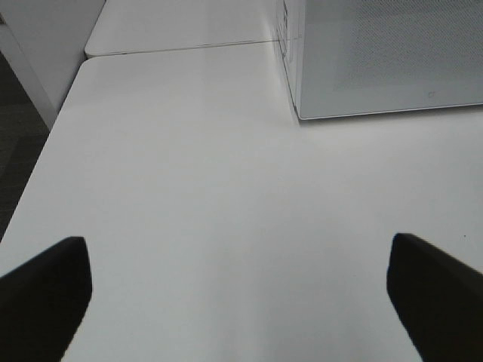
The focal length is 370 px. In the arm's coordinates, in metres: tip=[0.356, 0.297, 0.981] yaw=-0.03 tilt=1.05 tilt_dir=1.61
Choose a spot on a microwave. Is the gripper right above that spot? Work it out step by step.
Microwave: pixel (377, 60)
Going straight down, the gripper lands: below the picture
Error right in the picture ≈ 0.151 m
Error up in the picture ≈ 0.333 m
Picture right, in the arm's axes = (cos(yaw), sin(yaw)) = (cos(-0.03), sin(-0.03)) = (1.000, -0.030)
Picture up, in the arm's axes = (-sin(yaw), cos(yaw)) = (0.030, 1.000)
Move = error right × picture right + error up × picture up = 0.151 × (1.000, -0.030) + 0.333 × (0.030, 1.000) = (0.161, 0.328) m
Goal = tip + move = (0.356, 0.297) + (0.161, 0.328) = (0.517, 0.625) m
Distance to move = √(0.161² + 0.328²) = 0.365 m
Lined up (within 0.02 m)? 0.365 ≥ 0.02, so no
